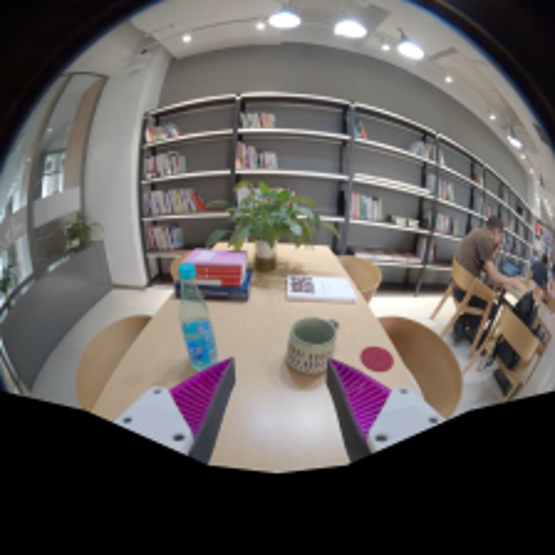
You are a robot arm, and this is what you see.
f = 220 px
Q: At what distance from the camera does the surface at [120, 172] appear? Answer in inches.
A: ~63.8 inches.
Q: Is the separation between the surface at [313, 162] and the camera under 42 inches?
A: No.
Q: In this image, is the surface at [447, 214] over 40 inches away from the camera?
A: Yes.
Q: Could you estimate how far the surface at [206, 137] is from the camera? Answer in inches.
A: ~68.9 inches.
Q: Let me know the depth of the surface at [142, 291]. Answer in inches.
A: ~86.6 inches.
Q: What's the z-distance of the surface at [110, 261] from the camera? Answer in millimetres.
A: ~2060 millimetres.
